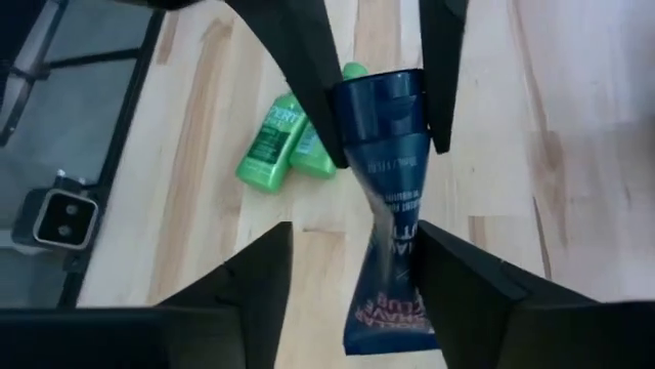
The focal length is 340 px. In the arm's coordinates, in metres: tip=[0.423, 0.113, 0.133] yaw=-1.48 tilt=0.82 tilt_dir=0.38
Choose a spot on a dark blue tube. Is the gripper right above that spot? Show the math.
Dark blue tube: pixel (387, 154)
Where the gripper would land: (360, 242)
Error right in the image: about 0.014 m
Error up in the image: about 0.019 m
Image right, in the arm's axes = (cos(yaw), sin(yaw)) = (cos(-1.48), sin(-1.48)) = (0.091, -0.996)
Image up, in the arm's axes = (-sin(yaw), cos(yaw)) = (0.996, 0.091)
Move = error right * image right + error up * image up = 0.014 * (0.091, -0.996) + 0.019 * (0.996, 0.091) = (0.020, -0.012) m
Goal = tip + move = (0.423, 0.113) + (0.020, -0.012) = (0.443, 0.101) m
Distance to move = sqrt(0.020^2 + (-0.012)^2) = 0.023 m
Lined up (within 0.02 m)? 0.023 >= 0.02, so no
